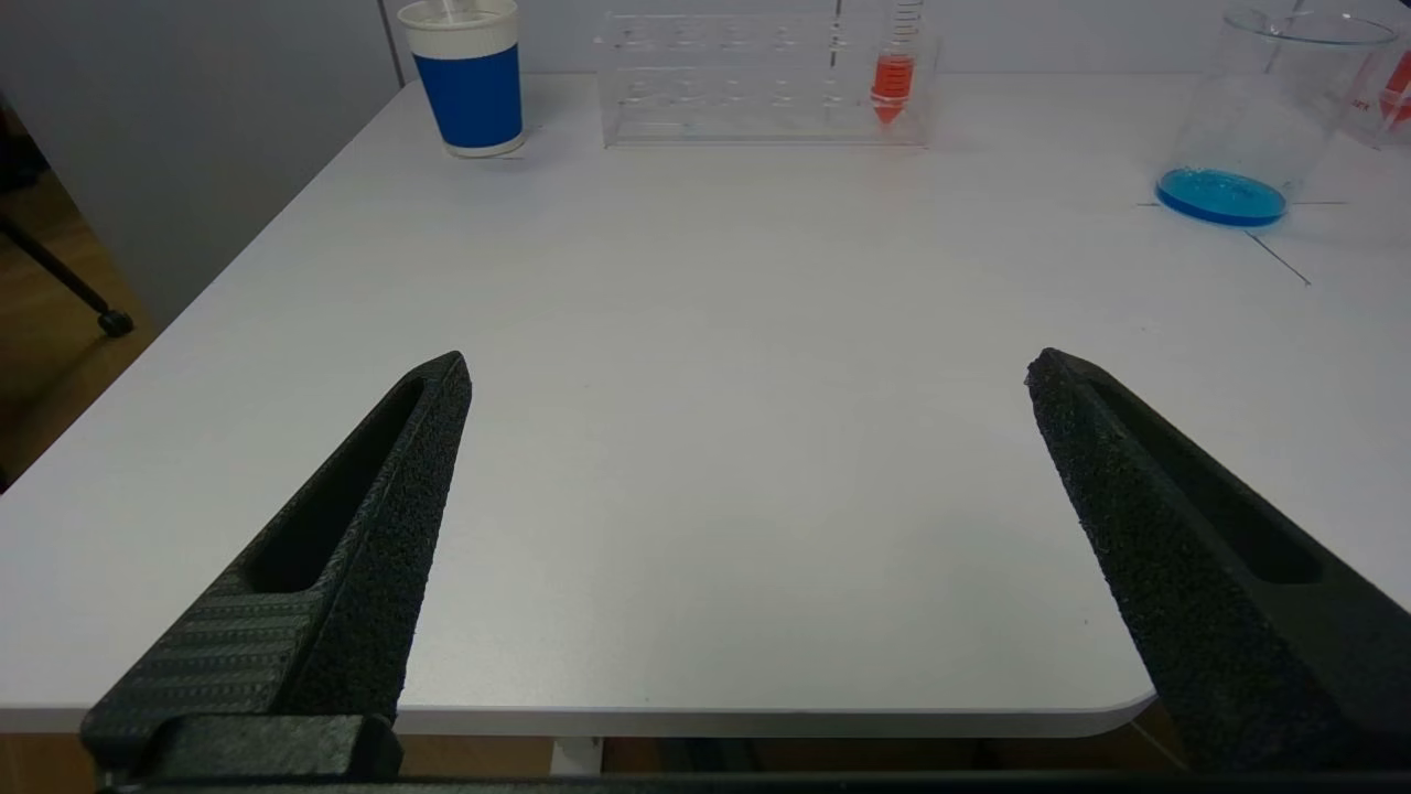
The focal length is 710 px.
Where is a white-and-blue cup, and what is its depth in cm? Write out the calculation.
Pixel: (472, 45)
Endpoints: (422, 80), (518, 75)
Span in the image = √((518 − 422)² + (80 − 75)²) = 96 px
True span ≈ 6.4 cm
Depth = focal length × true span / span in the image = 710 × 6.4 / 96 = 47.3 cm
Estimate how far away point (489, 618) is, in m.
0.23
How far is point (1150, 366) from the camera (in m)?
0.33
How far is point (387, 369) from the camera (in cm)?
32.8
